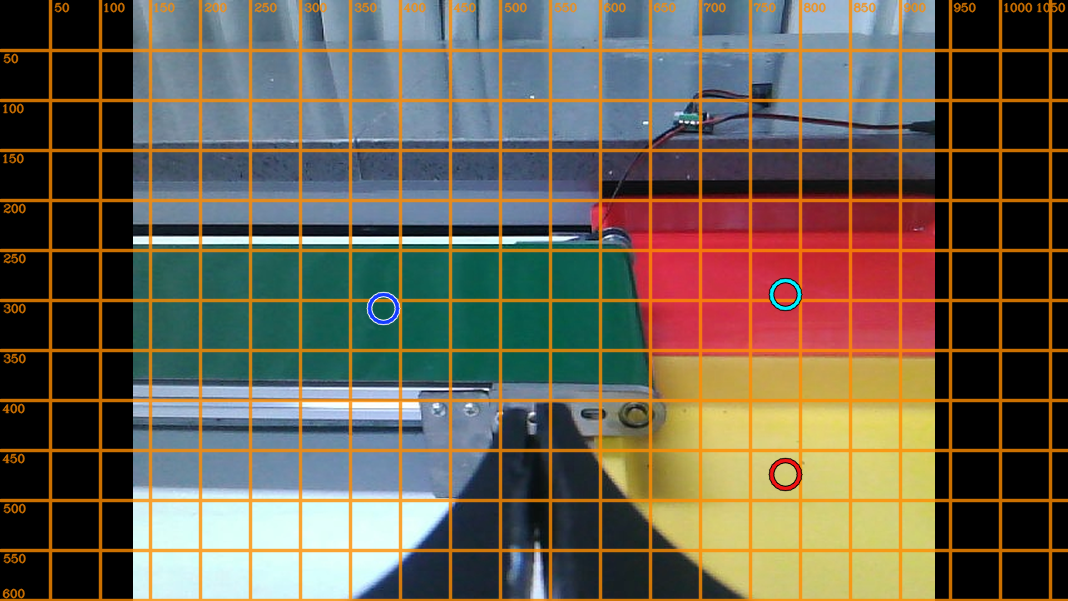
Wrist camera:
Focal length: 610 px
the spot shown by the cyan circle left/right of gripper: right
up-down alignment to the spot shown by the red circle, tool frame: down 13.0 cm
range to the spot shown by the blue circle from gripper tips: 25.4 cm
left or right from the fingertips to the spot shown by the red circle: right
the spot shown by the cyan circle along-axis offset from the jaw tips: 33.5 cm
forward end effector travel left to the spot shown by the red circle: 16.2 cm
